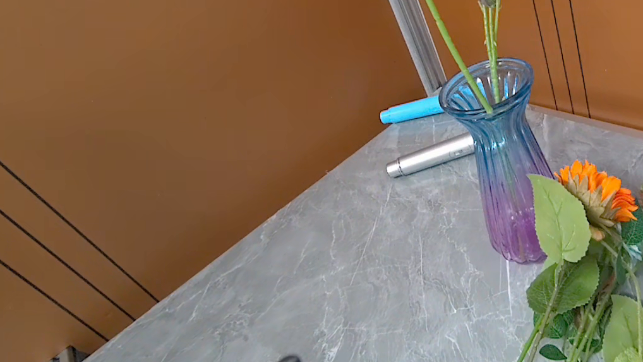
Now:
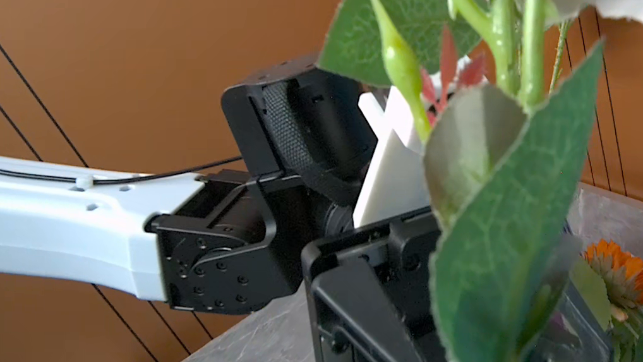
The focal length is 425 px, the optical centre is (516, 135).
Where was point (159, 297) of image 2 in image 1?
moved
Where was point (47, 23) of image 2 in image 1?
out of view
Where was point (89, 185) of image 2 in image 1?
moved
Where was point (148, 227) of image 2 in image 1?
moved
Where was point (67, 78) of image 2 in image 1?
out of view
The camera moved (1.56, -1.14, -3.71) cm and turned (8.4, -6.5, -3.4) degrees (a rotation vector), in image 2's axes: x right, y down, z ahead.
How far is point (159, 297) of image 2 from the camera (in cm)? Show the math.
Same point in image 1: it moved, so can't triangulate
Depth ≈ 25.8 cm
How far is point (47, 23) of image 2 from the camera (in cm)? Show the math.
Same point in image 1: out of view, so can't triangulate
Depth ≈ 56.5 cm
